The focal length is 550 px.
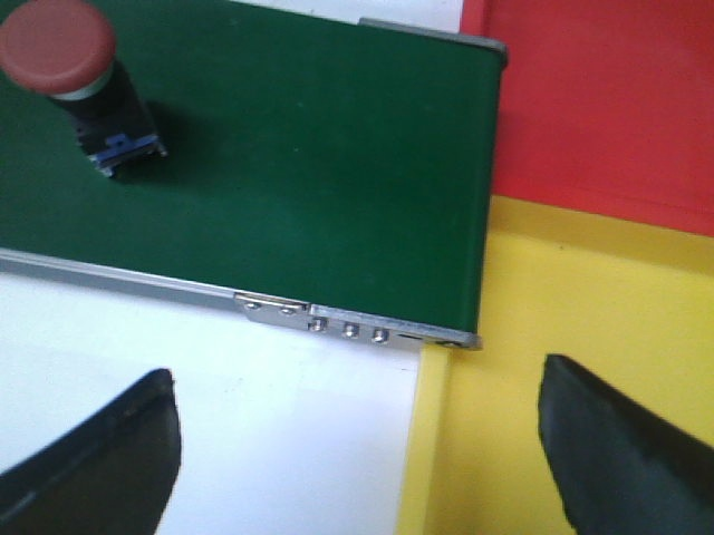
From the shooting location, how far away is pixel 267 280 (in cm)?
24.4

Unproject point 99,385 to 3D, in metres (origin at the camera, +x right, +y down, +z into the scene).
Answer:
(-0.133, 0.069, 0.292)

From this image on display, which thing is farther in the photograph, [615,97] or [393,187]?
[615,97]

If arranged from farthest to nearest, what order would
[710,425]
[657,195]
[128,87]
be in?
[657,195], [710,425], [128,87]

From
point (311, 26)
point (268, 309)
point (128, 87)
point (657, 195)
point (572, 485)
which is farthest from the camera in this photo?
point (657, 195)

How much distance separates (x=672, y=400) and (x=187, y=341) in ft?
0.894

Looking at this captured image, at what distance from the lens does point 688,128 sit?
36.3cm

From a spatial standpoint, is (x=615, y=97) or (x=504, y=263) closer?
(x=504, y=263)

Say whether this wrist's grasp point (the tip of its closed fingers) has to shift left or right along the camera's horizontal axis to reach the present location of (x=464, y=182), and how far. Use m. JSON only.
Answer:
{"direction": "right", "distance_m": 0.051}

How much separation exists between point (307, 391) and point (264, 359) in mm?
29

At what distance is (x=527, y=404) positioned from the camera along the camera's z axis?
0.305 meters

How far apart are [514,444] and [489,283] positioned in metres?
0.089

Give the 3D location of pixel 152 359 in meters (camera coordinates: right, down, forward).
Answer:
(-0.108, 0.057, 0.298)

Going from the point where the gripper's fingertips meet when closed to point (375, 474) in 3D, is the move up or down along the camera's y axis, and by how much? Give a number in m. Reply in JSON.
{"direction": "down", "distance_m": 0.084}

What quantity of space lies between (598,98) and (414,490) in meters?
0.272

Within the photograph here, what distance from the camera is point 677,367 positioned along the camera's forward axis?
1.043ft

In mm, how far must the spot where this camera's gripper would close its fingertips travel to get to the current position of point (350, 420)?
189

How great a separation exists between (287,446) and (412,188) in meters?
0.150

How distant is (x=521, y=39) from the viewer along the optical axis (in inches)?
14.63

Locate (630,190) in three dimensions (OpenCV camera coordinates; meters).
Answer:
(0.173, -0.040, 0.346)

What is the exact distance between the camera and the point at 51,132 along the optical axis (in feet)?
0.832

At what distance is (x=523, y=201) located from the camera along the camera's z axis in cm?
30.6

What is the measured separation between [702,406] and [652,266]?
8.3 cm

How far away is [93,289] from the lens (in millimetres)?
305

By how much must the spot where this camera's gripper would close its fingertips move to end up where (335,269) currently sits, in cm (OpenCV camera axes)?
(-1.1, -2.5, 13.2)

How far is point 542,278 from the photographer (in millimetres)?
326

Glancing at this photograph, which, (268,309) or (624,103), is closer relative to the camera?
(268,309)
